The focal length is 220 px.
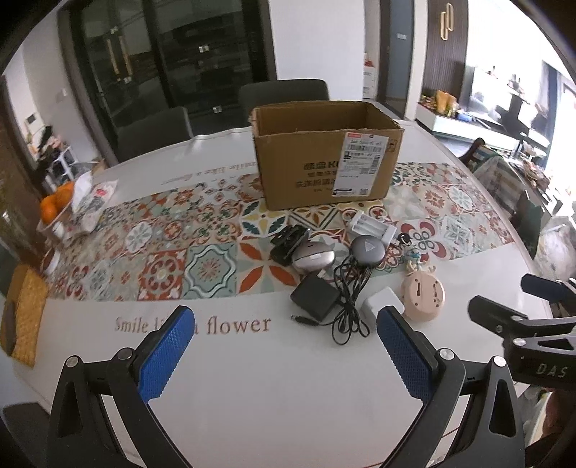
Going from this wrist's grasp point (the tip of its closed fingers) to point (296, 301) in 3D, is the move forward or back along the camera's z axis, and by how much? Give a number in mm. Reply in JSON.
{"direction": "forward", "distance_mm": 143}

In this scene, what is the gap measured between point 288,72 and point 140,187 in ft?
3.998

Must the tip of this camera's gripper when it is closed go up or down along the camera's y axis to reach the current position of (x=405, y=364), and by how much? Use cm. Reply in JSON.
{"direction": "down", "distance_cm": 1.7}

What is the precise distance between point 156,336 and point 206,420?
22.4 cm

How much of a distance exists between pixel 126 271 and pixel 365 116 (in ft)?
1.881

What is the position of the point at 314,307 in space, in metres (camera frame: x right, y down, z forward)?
(0.035, 0.077, 0.262)

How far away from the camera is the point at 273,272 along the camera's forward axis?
327 millimetres

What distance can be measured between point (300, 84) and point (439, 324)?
2.969 feet

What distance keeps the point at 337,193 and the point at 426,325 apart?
26.1cm

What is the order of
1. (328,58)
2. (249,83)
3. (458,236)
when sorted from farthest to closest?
(249,83) > (328,58) > (458,236)

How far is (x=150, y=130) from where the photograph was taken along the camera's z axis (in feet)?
2.176

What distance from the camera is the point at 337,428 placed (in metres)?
0.189

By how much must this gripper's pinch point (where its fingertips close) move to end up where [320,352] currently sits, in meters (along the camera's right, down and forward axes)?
(0.044, 0.100, 0.121)

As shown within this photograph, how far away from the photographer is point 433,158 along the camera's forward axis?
498mm

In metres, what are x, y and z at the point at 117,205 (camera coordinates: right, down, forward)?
(-0.471, -0.111, 0.484)

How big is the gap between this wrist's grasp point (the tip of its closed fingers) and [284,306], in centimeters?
17.0

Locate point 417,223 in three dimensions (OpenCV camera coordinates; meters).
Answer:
(0.247, -0.040, 0.361)

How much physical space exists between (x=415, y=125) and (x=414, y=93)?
7.153 ft

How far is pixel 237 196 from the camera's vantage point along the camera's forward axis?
1.438ft

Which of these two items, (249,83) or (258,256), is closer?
(258,256)

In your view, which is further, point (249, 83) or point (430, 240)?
point (249, 83)

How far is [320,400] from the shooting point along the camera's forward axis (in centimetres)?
21.4

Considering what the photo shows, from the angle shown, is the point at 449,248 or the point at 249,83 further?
the point at 249,83

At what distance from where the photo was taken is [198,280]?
0.328 meters

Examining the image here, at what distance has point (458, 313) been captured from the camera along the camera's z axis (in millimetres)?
251

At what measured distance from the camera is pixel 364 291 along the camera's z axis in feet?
0.968

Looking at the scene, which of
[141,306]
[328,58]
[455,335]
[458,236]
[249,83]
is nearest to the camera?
[455,335]
